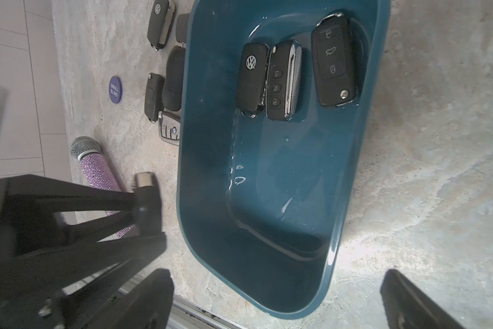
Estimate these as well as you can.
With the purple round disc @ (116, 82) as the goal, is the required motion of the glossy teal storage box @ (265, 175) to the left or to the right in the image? Left.
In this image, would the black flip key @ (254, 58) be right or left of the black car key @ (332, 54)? Left.
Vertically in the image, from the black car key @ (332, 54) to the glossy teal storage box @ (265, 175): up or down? Down.
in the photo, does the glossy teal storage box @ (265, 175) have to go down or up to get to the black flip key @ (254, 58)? Up.
